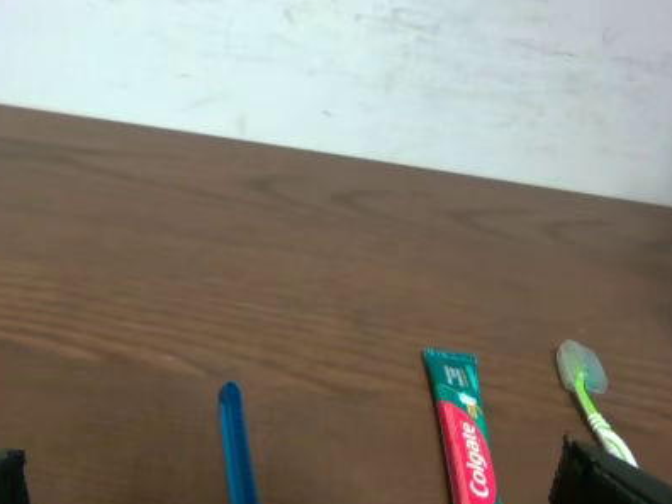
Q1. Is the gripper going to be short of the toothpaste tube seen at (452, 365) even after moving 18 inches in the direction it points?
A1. Nope

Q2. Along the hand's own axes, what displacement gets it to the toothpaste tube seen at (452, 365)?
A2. 4.2 inches right; 4.9 inches down; 8.3 inches forward

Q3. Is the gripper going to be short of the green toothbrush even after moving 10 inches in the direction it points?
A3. Nope

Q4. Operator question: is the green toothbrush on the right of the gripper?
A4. Yep

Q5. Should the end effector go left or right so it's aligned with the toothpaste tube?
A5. Right

